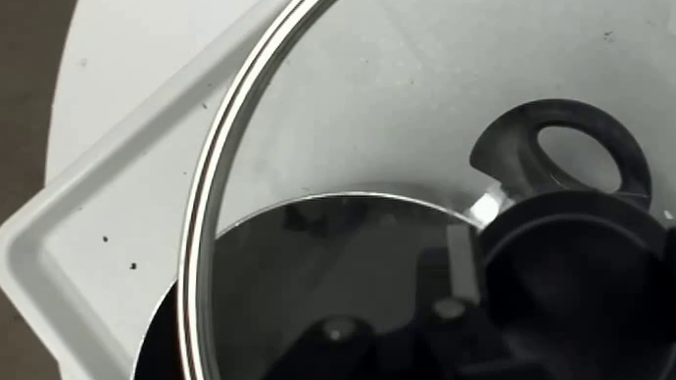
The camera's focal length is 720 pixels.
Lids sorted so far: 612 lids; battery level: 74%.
Depth reading at the point at [581, 327], in millimetres? Return JSON. Answer: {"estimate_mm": 157}
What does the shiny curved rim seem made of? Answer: Shiny metal
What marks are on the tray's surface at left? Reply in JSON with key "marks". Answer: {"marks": "small dark specks"}
For the surface at [93, 324] and the surface at [361, 359], which is farther from the camera? Return JSON. Answer: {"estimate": "surface at [93, 324]"}
Is the surface at [170, 23] further back in the scene than the surface at [553, 221]? Return JSON. Answer: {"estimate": true}
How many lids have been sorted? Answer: So far, 612 lids have been sorted.
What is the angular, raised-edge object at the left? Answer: A white tray
Estimate the real-world distance between the surface at [93, 324] and the point at [581, 327]. Answer in millimetres. Return JSON. Answer: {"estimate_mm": 410}
